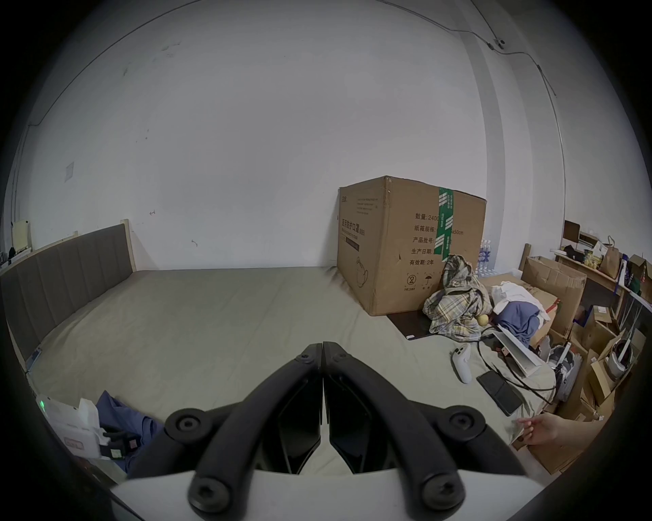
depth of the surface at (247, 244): 111.3 cm
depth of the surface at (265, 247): 113.9 cm
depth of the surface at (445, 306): 55.6 cm
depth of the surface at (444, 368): 41.6 cm
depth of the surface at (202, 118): 81.5 cm
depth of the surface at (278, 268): 114.7 cm
